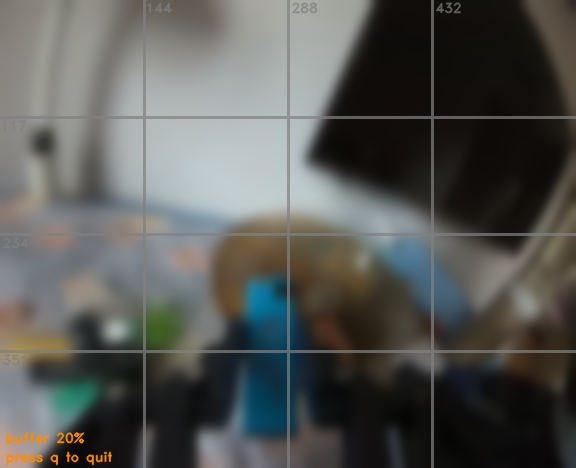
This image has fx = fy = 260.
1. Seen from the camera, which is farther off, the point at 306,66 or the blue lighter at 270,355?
The point at 306,66.
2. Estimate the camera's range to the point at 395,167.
338 mm.
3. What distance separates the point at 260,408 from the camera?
84 mm.
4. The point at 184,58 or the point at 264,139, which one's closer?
The point at 184,58.
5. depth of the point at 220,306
203 mm.
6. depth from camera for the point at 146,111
294 mm.
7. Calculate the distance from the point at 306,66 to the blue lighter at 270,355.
365 mm.
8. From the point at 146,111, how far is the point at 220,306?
284 mm.
